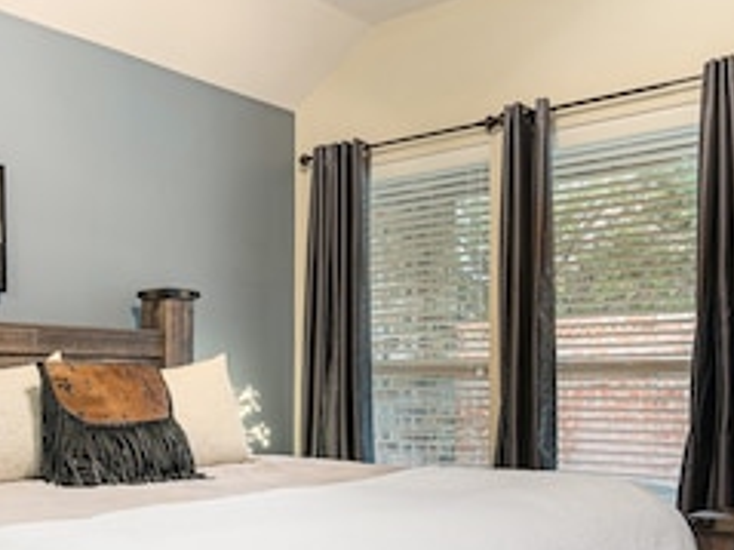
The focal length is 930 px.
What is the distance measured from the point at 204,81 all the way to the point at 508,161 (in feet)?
4.67

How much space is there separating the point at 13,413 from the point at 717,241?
252 centimetres

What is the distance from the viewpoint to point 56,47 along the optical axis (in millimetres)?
3684

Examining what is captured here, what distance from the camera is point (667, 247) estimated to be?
387 centimetres

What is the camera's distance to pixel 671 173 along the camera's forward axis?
3907 millimetres

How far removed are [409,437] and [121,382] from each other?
1.98 metres

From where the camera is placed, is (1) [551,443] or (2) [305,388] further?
(2) [305,388]

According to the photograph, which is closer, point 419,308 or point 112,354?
point 112,354

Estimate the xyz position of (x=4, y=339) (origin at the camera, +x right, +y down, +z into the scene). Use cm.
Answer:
(-128, 22, 311)

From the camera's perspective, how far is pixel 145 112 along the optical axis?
4079 mm

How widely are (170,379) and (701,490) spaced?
1.94 m

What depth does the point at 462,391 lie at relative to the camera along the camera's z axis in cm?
431

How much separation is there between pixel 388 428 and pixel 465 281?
792 millimetres

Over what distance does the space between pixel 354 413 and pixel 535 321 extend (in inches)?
37.6

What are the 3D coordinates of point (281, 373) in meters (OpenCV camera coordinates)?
(-0.45, 0.50, 4.68)

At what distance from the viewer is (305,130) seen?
4908 mm

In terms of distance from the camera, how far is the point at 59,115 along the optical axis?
3.68 metres

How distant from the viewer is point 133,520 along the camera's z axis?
1632 millimetres

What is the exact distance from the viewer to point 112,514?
1.76 m

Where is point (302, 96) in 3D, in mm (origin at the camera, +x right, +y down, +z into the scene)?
(-358, -896, 4893)

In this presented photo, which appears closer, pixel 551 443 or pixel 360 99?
pixel 551 443
